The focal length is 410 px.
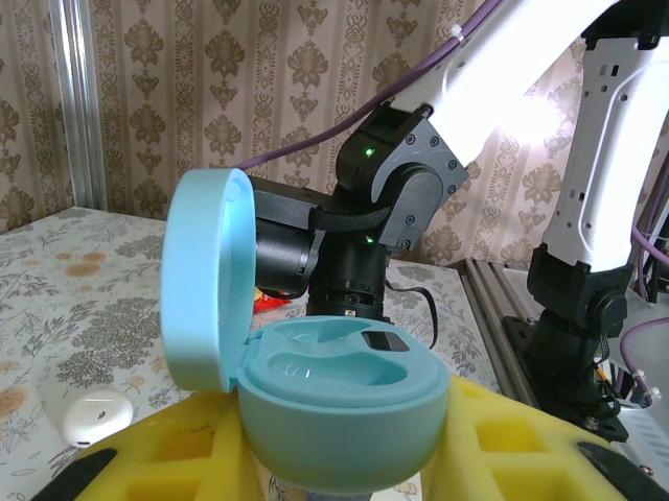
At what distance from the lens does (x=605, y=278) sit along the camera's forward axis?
1.247 feet

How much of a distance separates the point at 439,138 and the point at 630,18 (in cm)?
18.9

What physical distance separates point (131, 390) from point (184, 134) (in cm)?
51.0

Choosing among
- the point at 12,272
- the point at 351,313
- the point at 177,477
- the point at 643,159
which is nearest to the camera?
the point at 177,477

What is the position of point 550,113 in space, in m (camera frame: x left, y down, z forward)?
(-0.342, -0.222, 0.650)

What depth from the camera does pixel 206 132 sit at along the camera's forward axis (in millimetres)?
725

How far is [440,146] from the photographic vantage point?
260 millimetres

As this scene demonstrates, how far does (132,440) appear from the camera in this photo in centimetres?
6.3

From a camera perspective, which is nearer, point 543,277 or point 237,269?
point 237,269

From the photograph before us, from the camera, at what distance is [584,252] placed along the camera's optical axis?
371 mm

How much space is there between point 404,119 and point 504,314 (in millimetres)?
405

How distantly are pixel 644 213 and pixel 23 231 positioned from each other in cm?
95.1

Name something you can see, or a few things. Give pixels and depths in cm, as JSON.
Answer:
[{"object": "pale blue charging case", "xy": [345, 403], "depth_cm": 5.9}]

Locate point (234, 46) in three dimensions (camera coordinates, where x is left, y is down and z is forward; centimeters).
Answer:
(17.0, -33.8, 66.7)

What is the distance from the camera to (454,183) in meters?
0.273

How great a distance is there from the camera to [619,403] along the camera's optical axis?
0.408 metres

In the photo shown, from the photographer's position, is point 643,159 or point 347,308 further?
point 643,159

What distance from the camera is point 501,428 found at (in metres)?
0.068
